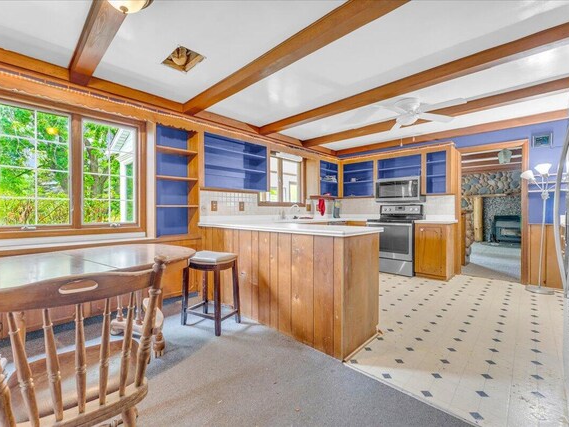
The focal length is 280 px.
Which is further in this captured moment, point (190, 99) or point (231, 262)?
point (190, 99)

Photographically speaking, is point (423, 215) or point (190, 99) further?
point (423, 215)

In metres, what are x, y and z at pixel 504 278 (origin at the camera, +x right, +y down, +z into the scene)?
(3.41, 1.01, 4.50)

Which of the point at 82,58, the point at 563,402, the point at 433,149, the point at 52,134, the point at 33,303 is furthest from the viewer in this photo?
the point at 433,149

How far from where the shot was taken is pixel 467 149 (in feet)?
15.4

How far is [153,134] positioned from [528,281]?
538 centimetres

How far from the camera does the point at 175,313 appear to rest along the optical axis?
2892 mm

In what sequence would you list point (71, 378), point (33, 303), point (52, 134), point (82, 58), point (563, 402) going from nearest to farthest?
point (33, 303)
point (71, 378)
point (563, 402)
point (82, 58)
point (52, 134)

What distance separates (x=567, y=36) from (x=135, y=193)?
13.5ft

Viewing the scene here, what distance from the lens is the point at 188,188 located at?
3706 millimetres

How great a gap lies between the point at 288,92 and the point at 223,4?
145cm

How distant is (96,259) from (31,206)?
1452 millimetres

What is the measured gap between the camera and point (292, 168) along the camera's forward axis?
5497 mm

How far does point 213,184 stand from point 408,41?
282cm

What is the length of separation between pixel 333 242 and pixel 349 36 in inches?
61.5

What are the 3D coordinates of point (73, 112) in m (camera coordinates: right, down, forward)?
(-2.15, -1.03, 2.80)

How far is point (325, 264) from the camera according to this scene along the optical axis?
6.98 ft

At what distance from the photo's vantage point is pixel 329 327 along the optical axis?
83.5 inches

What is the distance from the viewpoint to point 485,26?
2.09 metres

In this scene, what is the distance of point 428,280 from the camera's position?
14.3ft

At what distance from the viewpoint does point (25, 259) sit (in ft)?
5.82

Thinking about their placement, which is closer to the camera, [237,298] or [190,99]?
[237,298]

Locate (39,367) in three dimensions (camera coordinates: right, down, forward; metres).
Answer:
(-0.97, 0.61, 1.08)
